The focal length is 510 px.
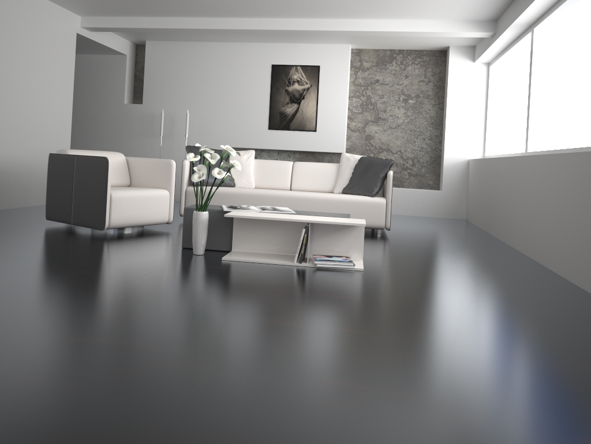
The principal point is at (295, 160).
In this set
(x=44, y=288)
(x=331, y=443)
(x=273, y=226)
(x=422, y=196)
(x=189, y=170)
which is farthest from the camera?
(x=422, y=196)

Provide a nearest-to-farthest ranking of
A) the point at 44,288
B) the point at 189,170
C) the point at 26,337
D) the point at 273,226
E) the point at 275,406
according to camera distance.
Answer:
the point at 275,406
the point at 26,337
the point at 44,288
the point at 273,226
the point at 189,170

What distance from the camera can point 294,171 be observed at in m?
5.91

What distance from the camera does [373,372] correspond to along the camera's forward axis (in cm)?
174

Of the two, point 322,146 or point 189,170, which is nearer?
point 189,170

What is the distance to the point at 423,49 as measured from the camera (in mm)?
7700

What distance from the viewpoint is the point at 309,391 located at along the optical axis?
157cm

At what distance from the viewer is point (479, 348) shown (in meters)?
2.03

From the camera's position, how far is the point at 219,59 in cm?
794

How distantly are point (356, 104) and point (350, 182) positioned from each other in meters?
2.58

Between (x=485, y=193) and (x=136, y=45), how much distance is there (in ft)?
19.4

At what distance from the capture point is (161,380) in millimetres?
1589

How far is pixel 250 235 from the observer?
377cm

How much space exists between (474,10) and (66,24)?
5.04 metres

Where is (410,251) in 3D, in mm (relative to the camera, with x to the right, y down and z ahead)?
(970, 763, 4303)

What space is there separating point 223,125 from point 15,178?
3063 mm

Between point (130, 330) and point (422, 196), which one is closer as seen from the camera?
point (130, 330)

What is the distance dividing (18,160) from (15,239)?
89.5 inches

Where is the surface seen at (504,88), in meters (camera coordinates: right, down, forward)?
(2.99, -1.03, 7.28)

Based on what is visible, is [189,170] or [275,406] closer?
[275,406]

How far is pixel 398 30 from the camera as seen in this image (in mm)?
6217

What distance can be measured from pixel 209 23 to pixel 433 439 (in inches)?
236

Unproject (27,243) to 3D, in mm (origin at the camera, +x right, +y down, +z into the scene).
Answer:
(-1970, 604, 3743)
